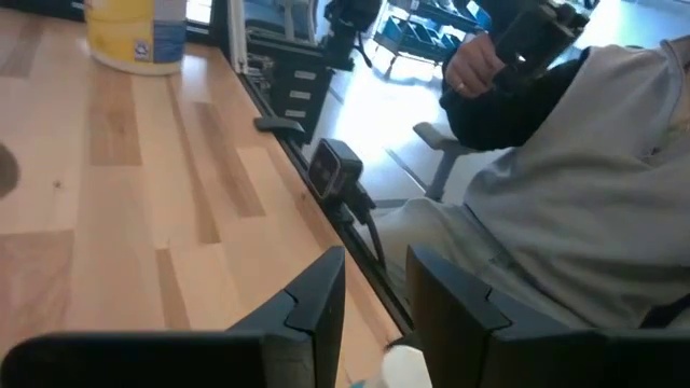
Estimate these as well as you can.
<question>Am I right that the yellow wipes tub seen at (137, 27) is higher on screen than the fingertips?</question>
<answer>yes</answer>
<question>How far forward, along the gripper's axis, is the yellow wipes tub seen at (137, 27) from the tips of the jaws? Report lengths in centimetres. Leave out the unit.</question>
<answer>33.4</answer>
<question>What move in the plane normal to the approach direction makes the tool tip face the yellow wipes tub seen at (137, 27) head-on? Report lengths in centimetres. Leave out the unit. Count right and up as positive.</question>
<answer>(-24.8, +10.3)</answer>
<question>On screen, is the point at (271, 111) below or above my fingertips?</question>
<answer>above</answer>
